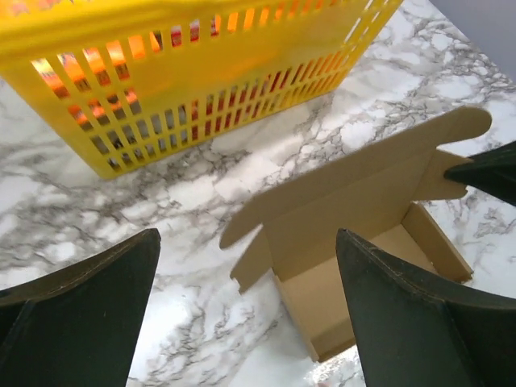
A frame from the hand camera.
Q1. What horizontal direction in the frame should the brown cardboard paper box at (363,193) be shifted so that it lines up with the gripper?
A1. Left.

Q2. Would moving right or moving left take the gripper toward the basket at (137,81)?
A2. Left.

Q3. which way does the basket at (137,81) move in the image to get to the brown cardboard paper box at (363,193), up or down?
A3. Down.

